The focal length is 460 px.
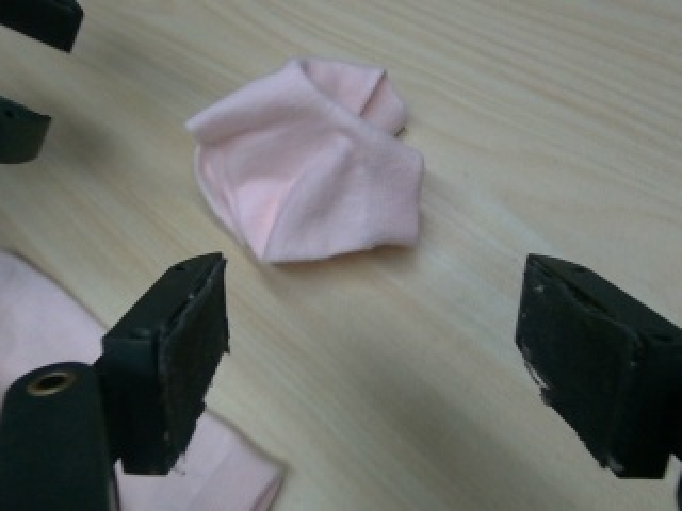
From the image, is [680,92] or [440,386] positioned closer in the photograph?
[440,386]

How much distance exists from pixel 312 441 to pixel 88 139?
6.86 inches

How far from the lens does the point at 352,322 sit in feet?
0.54

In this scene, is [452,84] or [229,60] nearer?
[452,84]

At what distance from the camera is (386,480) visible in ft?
0.47

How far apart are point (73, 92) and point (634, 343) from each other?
26.2cm

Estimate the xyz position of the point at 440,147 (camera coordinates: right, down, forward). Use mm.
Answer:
(40, -43, 187)

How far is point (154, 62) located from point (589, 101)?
0.20 metres

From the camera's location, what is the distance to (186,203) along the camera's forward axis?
19.4cm

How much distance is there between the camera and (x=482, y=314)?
159mm

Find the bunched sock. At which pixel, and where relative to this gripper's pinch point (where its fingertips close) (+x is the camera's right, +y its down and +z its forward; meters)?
[307,160], offset (-0.018, -0.041, 0.054)

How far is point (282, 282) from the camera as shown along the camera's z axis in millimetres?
174

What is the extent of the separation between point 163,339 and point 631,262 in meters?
0.15

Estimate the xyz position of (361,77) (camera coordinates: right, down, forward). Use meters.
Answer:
(0.008, -0.074, 0.192)

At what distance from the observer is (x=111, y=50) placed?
0.790 feet

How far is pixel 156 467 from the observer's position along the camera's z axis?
0.231 feet

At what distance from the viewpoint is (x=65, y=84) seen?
236mm

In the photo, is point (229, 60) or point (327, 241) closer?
point (327, 241)
